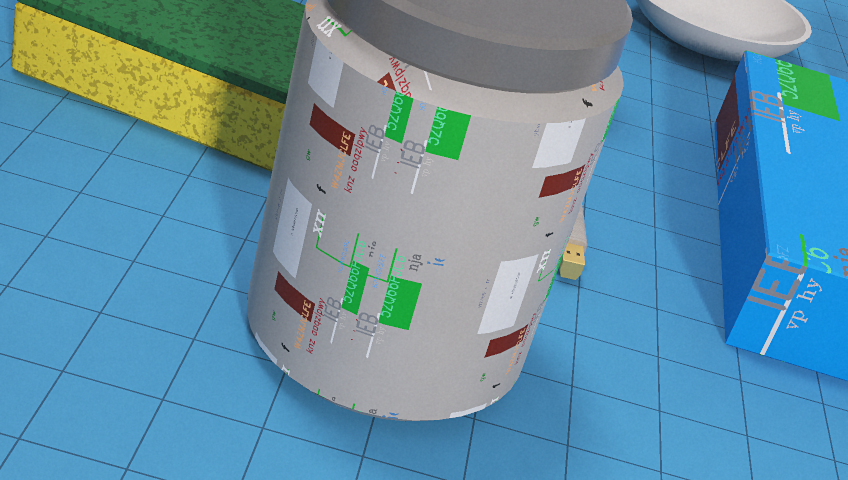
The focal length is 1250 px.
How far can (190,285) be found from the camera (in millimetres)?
387

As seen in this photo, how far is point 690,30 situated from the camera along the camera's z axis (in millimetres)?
622

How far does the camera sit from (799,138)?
49.2 centimetres

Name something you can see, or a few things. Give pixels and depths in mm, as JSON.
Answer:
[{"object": "bowl", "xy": [730, 21], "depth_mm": 689}, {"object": "box", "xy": [785, 213], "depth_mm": 435}]

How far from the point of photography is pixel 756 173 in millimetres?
461

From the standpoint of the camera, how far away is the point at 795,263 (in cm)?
40.9

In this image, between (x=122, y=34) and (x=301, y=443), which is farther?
(x=122, y=34)

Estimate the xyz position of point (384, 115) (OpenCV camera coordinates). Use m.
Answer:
(-0.010, -0.030, 0.302)

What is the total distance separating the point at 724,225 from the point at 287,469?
231 millimetres

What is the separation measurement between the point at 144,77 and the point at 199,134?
0.03m

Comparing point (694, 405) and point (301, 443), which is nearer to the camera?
point (301, 443)

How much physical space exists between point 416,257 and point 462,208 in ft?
0.06

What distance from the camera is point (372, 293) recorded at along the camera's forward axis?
0.33 m

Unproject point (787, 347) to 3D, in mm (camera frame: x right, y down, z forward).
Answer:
(124, 37, 426)

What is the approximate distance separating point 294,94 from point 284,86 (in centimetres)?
10.9

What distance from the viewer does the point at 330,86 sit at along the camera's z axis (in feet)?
1.02

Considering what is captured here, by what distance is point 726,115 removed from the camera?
0.56m

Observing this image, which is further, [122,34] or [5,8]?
[5,8]
